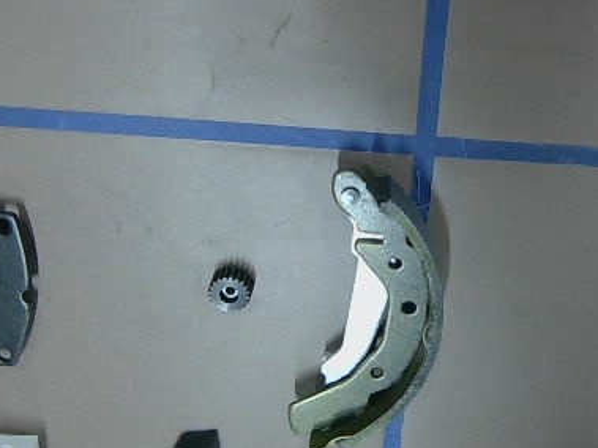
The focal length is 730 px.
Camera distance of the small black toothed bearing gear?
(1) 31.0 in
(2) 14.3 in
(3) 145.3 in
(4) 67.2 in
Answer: (2) 14.3 in
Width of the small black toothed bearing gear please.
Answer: 0.9 in
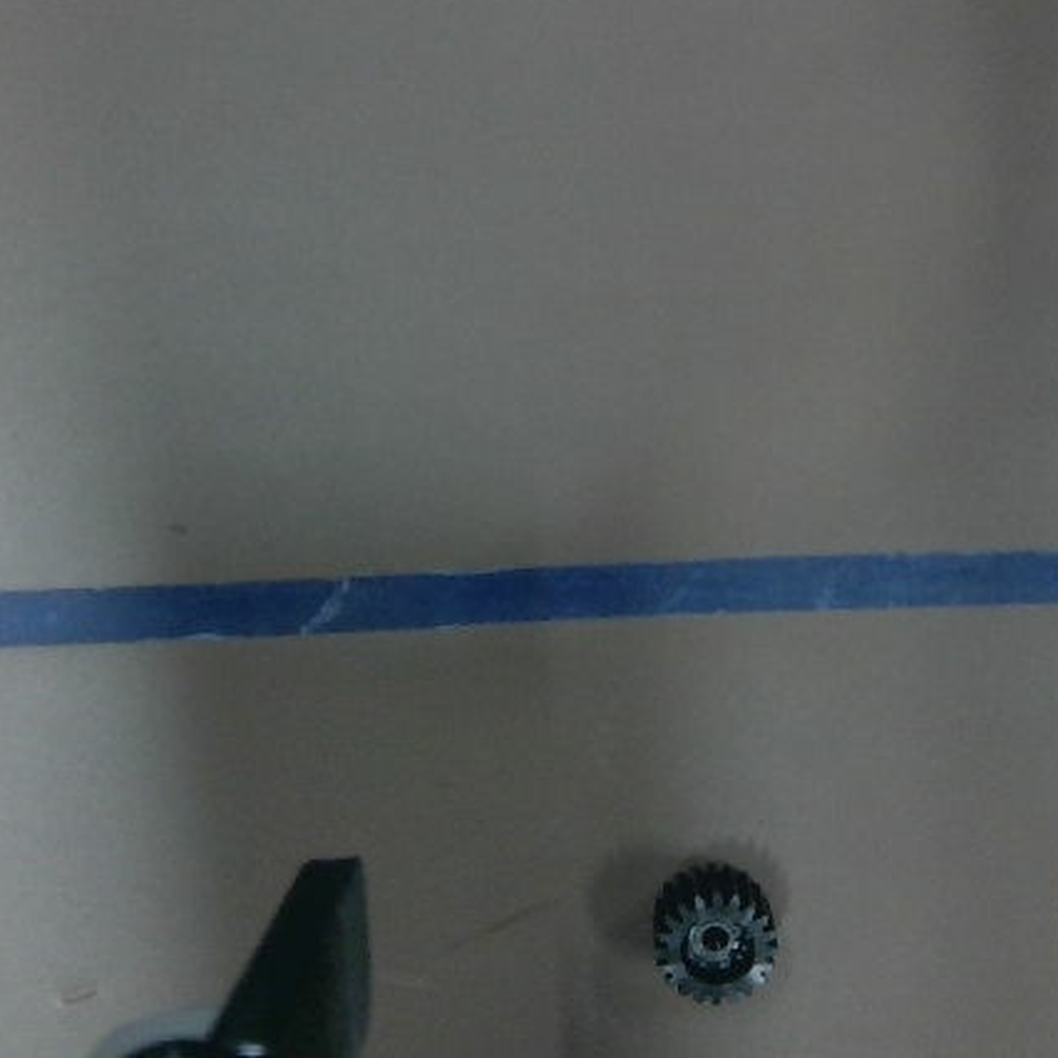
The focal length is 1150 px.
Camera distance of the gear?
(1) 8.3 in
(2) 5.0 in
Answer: (1) 8.3 in
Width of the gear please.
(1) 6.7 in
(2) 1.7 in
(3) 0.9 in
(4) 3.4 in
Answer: (3) 0.9 in
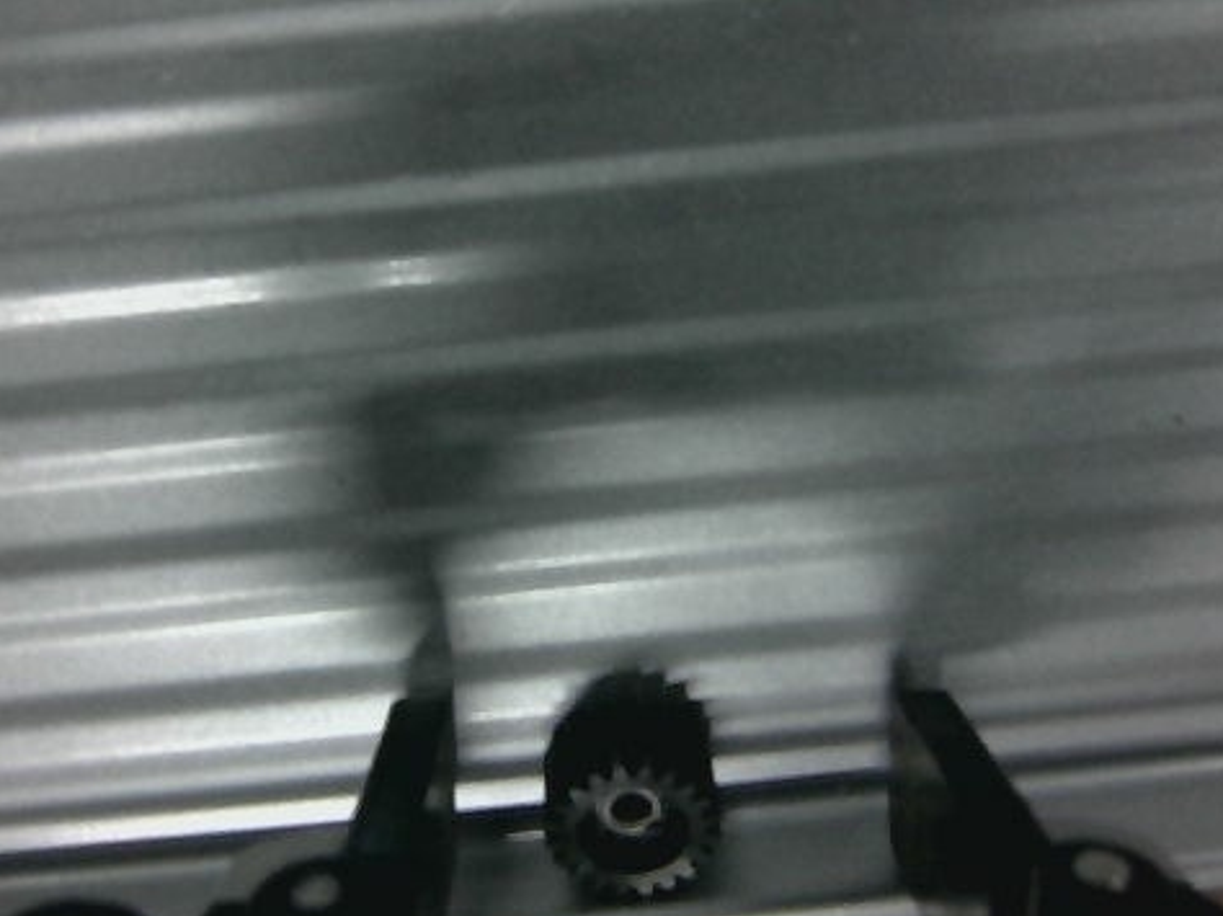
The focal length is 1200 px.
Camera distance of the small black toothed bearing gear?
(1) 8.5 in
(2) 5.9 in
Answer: (2) 5.9 in
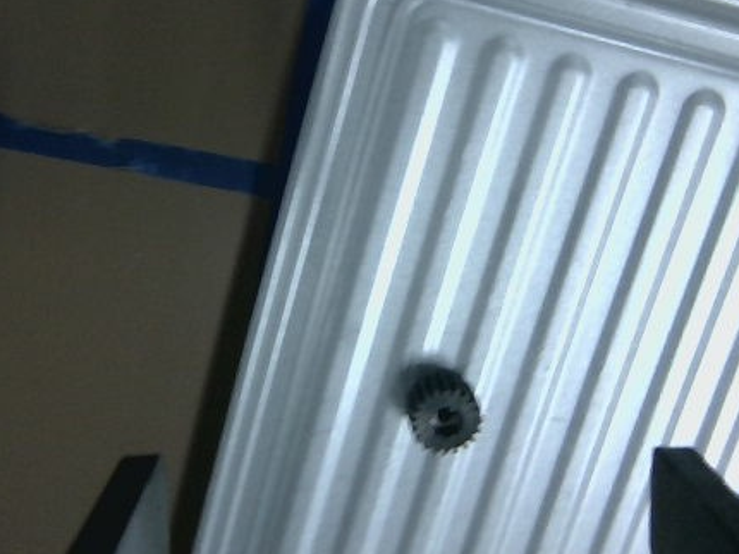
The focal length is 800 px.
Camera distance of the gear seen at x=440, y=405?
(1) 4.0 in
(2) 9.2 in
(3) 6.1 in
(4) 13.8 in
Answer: (2) 9.2 in
